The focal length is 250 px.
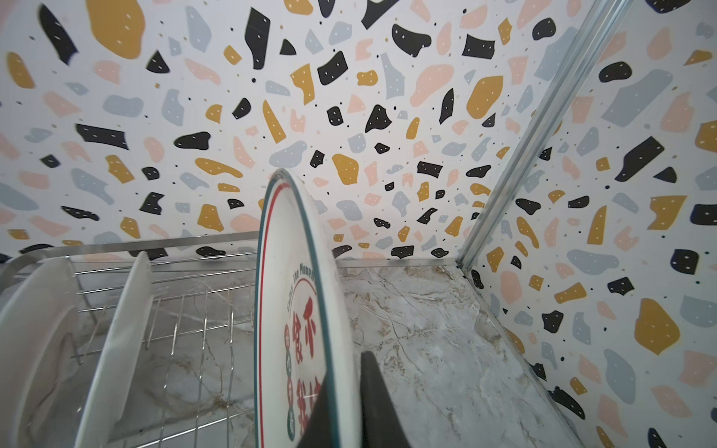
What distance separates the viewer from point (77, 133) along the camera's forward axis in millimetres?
332

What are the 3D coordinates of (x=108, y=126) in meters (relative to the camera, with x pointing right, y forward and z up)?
(-0.327, 0.334, 0.120)

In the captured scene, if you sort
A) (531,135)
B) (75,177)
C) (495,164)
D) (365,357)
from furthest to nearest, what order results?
1. (495,164)
2. (531,135)
3. (75,177)
4. (365,357)

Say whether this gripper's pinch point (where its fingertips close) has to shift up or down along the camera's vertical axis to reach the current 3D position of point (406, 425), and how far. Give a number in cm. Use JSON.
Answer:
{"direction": "down", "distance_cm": 19.3}

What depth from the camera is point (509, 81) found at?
0.414m

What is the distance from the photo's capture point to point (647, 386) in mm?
329

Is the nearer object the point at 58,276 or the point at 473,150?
the point at 58,276

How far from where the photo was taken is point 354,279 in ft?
1.621

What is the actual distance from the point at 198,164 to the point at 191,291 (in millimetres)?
193

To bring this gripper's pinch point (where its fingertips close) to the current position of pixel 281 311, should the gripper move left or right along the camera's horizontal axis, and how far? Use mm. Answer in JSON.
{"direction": "left", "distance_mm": 48}

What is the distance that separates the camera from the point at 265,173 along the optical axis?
416 mm

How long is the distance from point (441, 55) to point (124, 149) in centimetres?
47.6

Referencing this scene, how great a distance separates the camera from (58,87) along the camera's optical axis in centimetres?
30.2

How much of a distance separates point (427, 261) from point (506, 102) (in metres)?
0.343

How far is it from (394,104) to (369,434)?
0.408 meters

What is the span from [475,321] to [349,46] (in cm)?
48.3

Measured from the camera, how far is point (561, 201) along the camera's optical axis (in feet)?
1.436

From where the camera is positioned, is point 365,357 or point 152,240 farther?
point 152,240

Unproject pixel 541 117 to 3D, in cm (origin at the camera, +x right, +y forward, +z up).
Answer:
(33.3, 44.3, 17.3)

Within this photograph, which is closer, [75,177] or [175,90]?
[175,90]

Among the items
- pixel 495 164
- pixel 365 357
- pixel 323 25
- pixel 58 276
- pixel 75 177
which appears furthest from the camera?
pixel 495 164

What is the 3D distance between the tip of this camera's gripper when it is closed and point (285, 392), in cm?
9.3

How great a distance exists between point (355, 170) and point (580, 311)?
428 mm

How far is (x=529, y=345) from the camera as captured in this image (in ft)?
1.575

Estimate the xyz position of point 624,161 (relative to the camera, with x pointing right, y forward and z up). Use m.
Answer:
(0.396, 0.364, 0.083)

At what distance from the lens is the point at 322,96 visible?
369 millimetres

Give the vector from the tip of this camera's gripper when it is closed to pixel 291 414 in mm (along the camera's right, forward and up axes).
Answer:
(-36, 57, -59)
